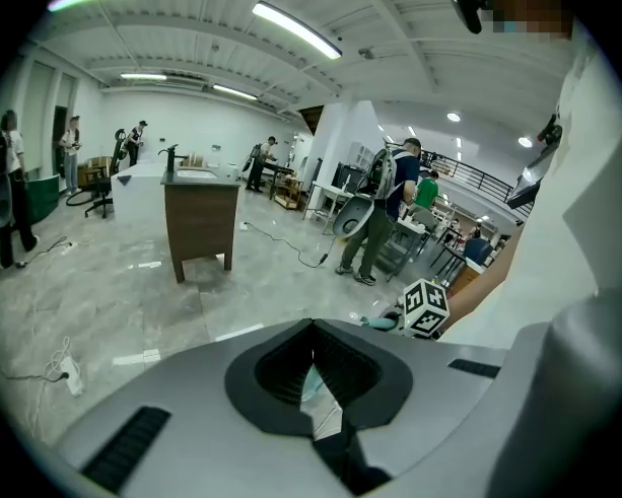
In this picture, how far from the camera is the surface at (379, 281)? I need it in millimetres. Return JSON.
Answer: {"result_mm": 1901}
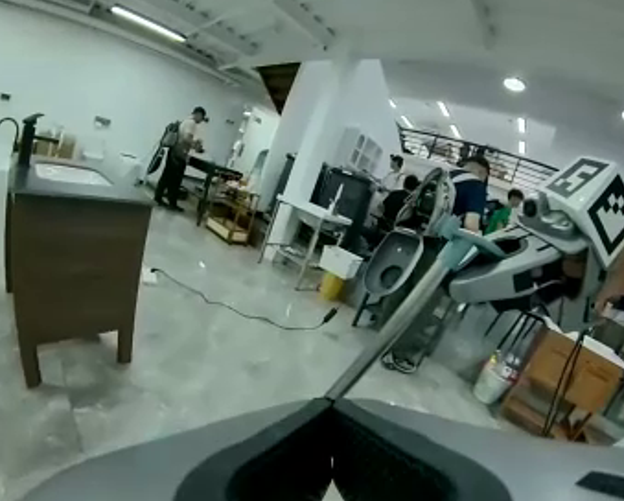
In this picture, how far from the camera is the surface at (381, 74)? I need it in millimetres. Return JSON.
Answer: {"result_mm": 4532}
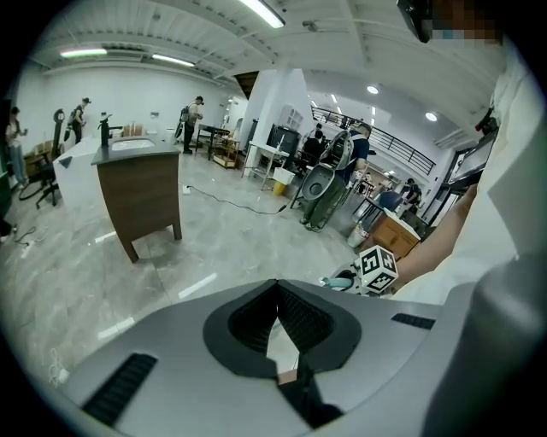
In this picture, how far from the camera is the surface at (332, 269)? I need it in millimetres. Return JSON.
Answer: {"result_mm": 1357}
